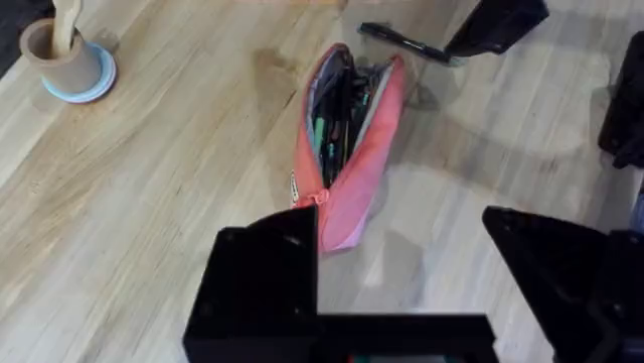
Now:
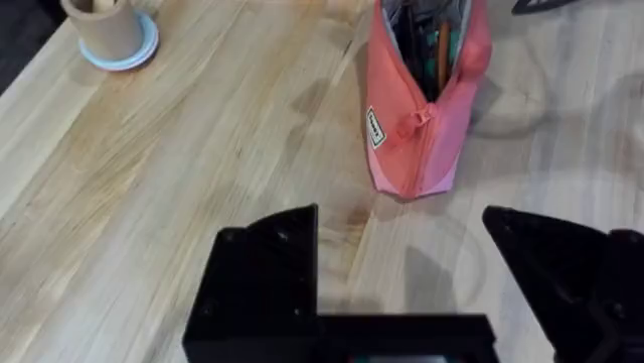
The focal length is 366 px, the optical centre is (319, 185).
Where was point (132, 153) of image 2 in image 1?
[83, 182]
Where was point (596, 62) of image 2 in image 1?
[516, 134]
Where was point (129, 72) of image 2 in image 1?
[87, 104]
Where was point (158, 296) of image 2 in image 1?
[93, 313]
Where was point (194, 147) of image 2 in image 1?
[139, 182]
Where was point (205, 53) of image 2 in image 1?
[159, 90]
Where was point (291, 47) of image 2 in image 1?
[238, 92]
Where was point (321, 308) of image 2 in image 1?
hidden
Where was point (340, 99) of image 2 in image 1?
[275, 148]
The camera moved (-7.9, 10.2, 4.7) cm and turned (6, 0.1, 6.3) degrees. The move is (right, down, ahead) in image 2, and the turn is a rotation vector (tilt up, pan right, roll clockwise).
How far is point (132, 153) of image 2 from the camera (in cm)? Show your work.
Match in image 1: (83, 182)
Lens distortion: small
Corrected for the turn = (83, 182) rotated by (-6, -0.1, -6.3) degrees = (83, 247)
Disparity in y = 247 - 153 = 94 px
Pixels from centre = 247 - 185 = 62 px
Depth = (focal length · move down - pixels from centre · move ahead) / disparity = (366 · 10.2 - 62 · 4.7) / 94 = (3733.2 - 291.4) / 94 = 3441.8 / 94 = 36.6 cm
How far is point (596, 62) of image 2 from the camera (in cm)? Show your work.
Match in image 1: (516, 134)
Lens distortion: small
Corrected for the turn = (516, 134) rotated by (-6, -0.1, -6.3) degrees = (508, 152)
Disparity in y = 152 - 62 = 90 px
Pixels from centre = 152 - 185 = -33 px
Depth = (focal length · move down - pixels from centre · move ahead) / disparity = (366 · 10.2 - (-33) · 4.7) / 90 = (3733.2 - (-155.1)) / 90 = 3888.3 / 90 = 43.2 cm
